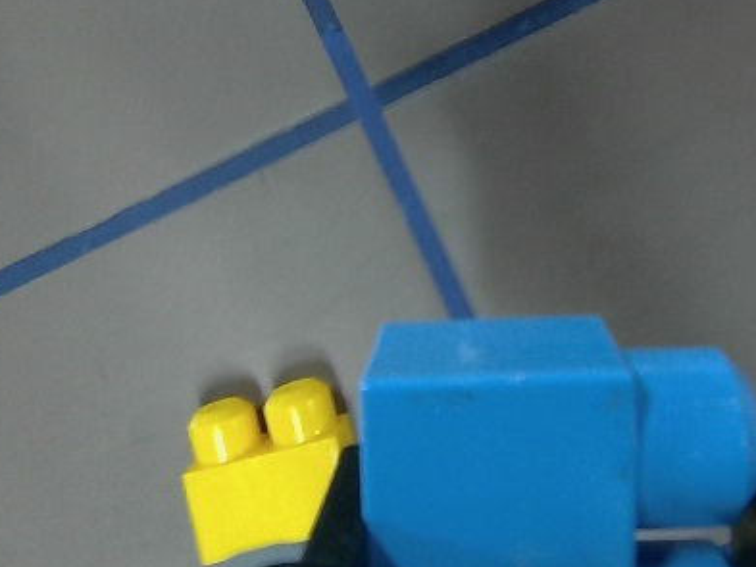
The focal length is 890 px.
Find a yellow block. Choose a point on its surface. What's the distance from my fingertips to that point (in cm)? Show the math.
Where the fingertips would meet: pixel (568, 482), depth ≈ 16.0 cm
Yellow block: pixel (252, 485), depth ≈ 34.9 cm
Ahead = object depth − fingertip depth = 34.9 − 16.0 = 18.9 cm
Right of the fingertips ≈ -10.9 cm
Down from the fingertips ≈ 6.9 cm
Distance = √(ahead² + right² + down²) = √(18.9² + (-10.9)² + 6.9²) = 22.9 cm
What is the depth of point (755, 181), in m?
0.381
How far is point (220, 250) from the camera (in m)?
0.377
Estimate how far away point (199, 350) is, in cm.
37.8
